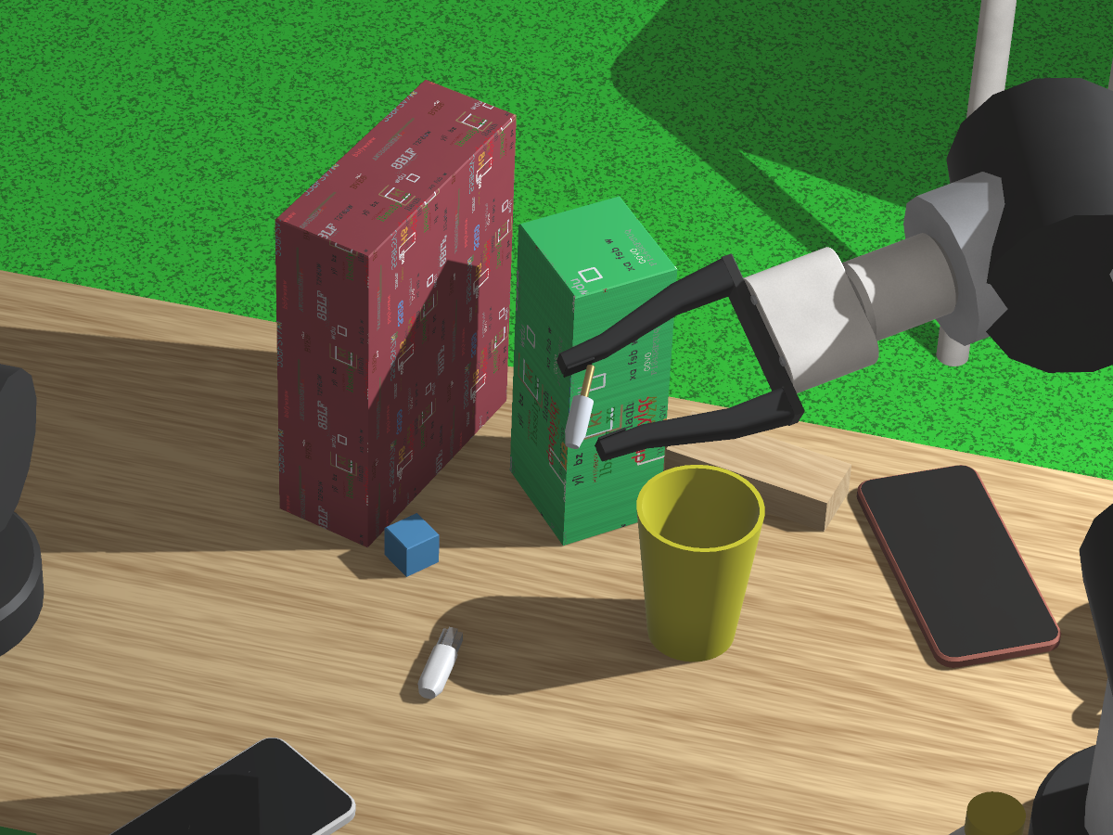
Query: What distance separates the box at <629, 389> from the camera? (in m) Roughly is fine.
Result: 2.3 metres
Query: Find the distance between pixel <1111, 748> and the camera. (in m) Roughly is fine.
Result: 2.1 metres
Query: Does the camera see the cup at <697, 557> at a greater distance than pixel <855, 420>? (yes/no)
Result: no
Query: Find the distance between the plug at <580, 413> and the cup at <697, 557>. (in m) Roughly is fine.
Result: 0.3 metres
